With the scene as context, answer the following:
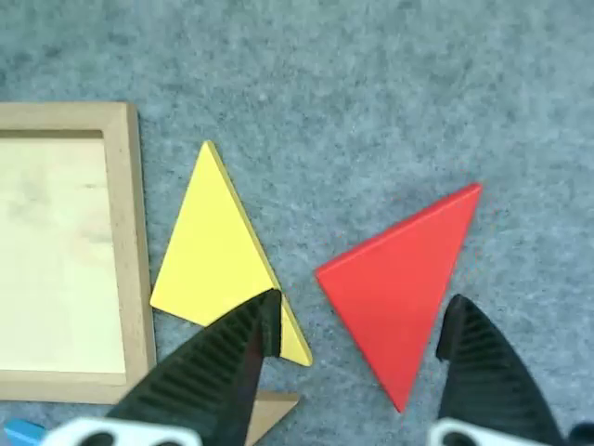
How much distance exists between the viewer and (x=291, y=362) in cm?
17.3

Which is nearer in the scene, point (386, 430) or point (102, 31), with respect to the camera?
point (102, 31)

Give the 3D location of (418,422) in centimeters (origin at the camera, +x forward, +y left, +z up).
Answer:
(17.6, -4.6, -8.3)

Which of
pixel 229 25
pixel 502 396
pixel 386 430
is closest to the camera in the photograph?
pixel 502 396

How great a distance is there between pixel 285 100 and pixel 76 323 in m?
0.124

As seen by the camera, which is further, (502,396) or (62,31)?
(62,31)

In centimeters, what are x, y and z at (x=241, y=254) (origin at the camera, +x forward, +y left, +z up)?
(15.6, 2.4, -1.2)

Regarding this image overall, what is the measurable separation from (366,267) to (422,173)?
41 mm

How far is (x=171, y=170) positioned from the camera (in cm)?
16.1

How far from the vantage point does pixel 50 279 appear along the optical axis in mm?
168

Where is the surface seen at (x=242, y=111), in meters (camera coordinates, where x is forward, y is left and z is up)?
(0.154, 0.024, 0.041)

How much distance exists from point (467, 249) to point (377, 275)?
0.038 m

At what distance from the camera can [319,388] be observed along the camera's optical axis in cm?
17.5

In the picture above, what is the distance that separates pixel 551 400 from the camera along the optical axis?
6.71 inches

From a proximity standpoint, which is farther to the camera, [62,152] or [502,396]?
[62,152]

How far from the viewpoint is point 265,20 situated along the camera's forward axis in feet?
0.484

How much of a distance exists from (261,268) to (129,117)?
7.2 cm

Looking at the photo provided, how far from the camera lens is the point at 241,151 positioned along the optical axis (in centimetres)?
15.7

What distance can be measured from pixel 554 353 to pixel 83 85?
208mm

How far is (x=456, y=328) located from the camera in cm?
10.3

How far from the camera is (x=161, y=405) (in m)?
0.080

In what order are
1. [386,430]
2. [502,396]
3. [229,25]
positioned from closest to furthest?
[502,396], [229,25], [386,430]

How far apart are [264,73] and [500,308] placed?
0.126 m
